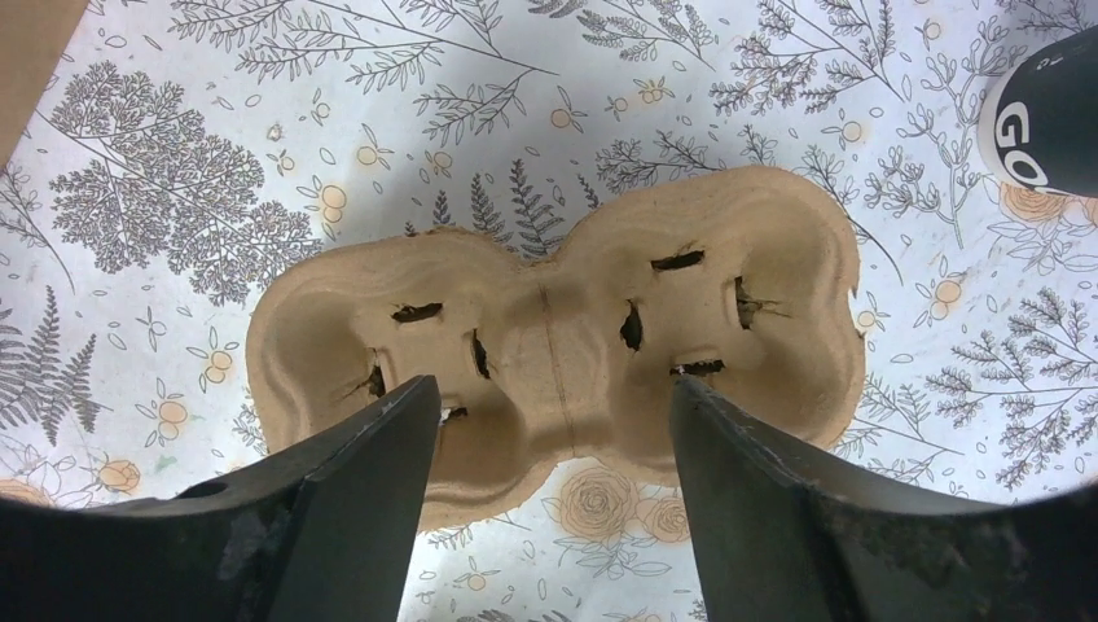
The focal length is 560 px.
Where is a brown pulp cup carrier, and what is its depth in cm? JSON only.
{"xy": [695, 281], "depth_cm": 22.6}
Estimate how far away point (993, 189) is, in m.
0.265
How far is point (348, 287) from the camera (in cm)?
19.0
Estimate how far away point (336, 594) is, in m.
0.083
